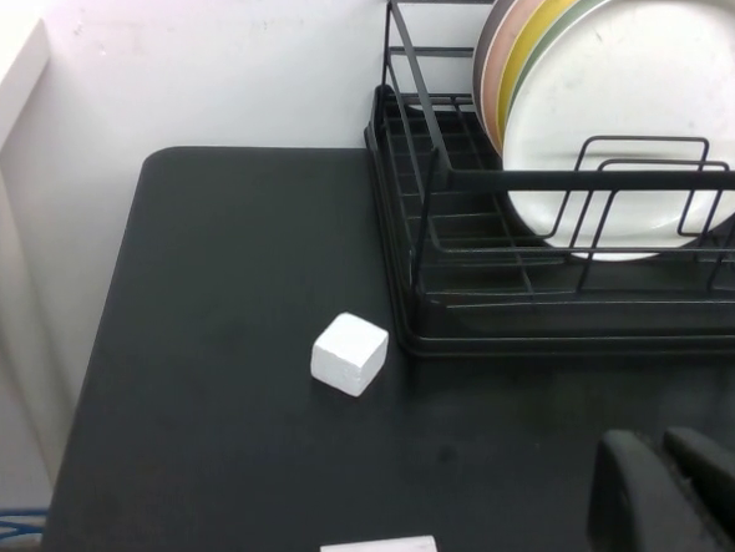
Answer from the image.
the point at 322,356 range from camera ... 45.3 centimetres
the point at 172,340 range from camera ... 48.9 centimetres
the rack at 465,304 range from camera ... 47.9 centimetres
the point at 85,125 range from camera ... 69.8 centimetres
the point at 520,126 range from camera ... 54.9 centimetres
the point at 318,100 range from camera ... 69.3 centimetres
